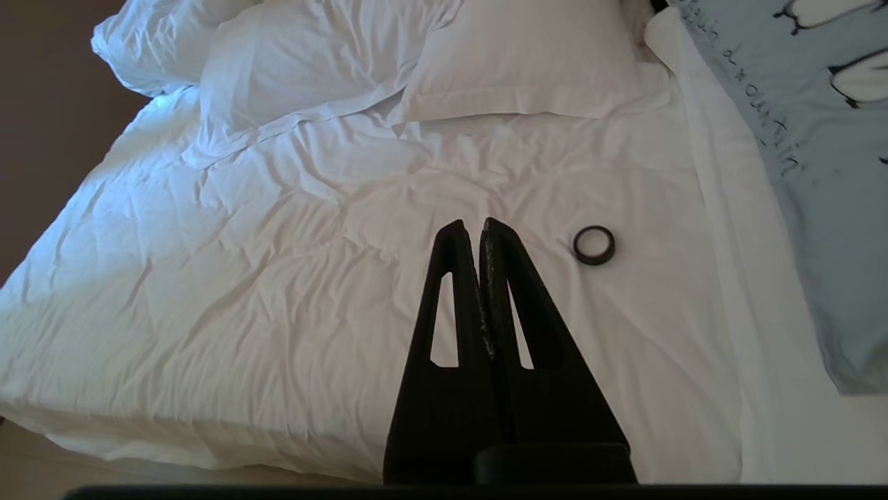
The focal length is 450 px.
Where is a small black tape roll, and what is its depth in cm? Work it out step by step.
Pixel: (590, 259)
Endpoints: (573, 245), (615, 245)
Span in pixels = 615 − 573 = 42 px
Real span ≈ 5.5 cm
Depth = focal length × real span / span in pixels = 450 × 5.5 / 42 = 58.9 cm
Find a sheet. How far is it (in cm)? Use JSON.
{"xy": [211, 290], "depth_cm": 83.6}
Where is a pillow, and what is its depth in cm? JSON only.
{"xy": [793, 54], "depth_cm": 43.3}
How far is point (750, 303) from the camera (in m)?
0.473
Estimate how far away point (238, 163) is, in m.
1.071
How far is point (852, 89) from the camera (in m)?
0.381
